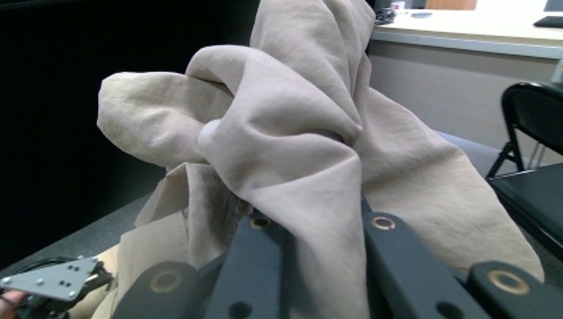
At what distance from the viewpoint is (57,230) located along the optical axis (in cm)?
113.0

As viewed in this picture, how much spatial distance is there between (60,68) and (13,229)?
59.8 centimetres

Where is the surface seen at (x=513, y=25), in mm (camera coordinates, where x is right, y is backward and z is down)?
(1028, -1270, -589)

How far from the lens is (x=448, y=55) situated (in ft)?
4.42

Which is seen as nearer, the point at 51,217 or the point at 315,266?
the point at 315,266

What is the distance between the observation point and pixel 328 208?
0.242 ft

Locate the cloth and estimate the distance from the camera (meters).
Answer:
(292, 152), 0.080 meters

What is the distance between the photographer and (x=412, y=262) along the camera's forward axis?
0.202ft

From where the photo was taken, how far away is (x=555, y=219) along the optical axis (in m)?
0.76

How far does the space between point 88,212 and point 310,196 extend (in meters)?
1.39

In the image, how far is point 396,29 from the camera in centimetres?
149.2

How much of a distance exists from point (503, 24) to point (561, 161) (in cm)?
65.5

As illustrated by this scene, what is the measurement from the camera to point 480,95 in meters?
1.32

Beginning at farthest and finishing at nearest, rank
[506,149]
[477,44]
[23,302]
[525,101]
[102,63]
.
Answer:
[477,44] > [102,63] > [506,149] > [525,101] > [23,302]

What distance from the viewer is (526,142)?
1.21 m

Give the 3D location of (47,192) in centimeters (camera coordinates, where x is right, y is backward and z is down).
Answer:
(-85.5, -104.6, 12.1)

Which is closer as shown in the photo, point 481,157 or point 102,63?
point 102,63

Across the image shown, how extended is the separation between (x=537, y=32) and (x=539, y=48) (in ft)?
0.40
